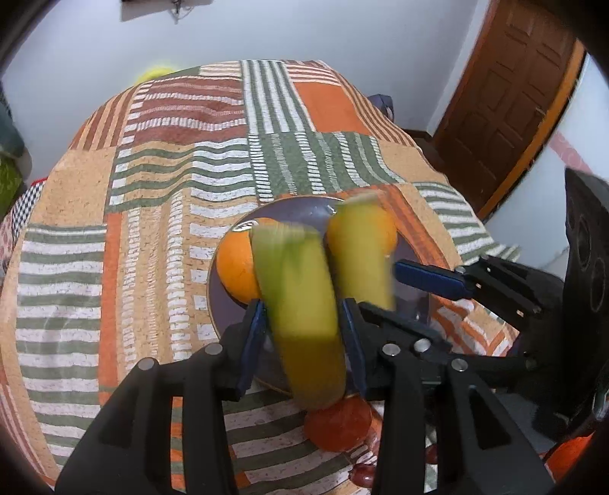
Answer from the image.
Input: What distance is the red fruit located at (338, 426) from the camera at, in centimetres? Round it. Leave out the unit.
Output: 11
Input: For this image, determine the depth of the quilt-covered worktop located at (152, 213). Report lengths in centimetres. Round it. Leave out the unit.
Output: 22
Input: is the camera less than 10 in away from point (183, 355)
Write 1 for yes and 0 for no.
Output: 1
